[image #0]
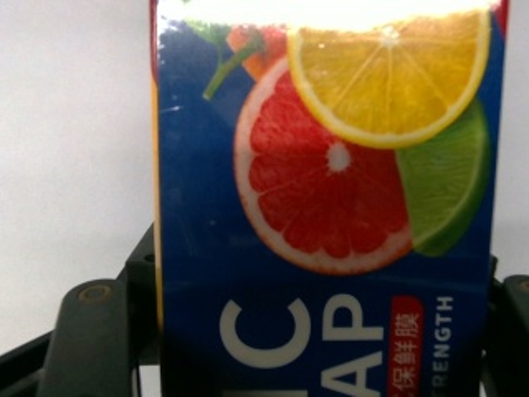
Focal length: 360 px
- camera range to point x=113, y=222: 11 cm
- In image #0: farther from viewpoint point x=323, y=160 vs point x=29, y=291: point x=29, y=291
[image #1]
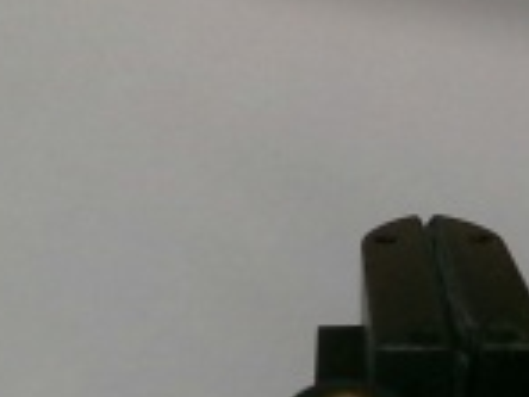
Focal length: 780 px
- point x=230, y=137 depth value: 20 cm
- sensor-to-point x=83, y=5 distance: 23 cm
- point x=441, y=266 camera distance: 9 cm
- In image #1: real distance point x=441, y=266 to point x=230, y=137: 12 cm
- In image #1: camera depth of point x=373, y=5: 22 cm
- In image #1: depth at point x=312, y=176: 19 cm
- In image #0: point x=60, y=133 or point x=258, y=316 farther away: point x=60, y=133
